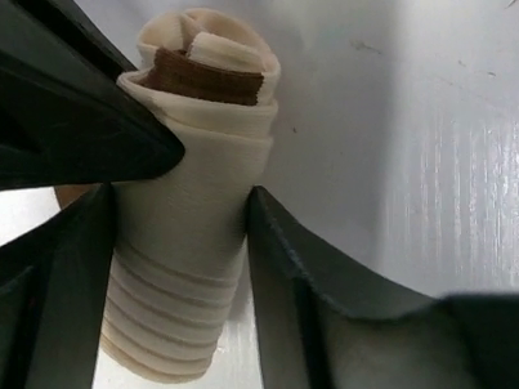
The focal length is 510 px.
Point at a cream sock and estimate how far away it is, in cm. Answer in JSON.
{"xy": [179, 254], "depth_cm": 13.7}
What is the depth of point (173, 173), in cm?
12.9
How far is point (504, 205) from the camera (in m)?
0.138
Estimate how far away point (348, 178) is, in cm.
15.5
